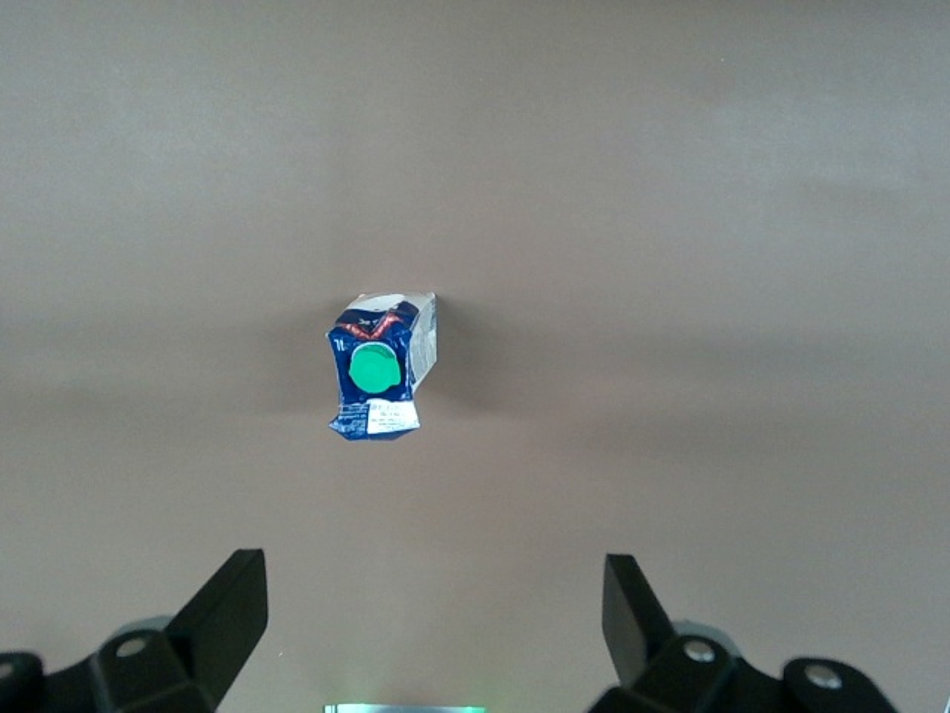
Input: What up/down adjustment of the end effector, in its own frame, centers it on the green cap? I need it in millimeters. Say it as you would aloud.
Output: Twenty-five millimetres up
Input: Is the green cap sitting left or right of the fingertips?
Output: Left
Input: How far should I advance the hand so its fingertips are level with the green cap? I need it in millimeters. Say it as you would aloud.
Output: Two hundred twenty-four millimetres
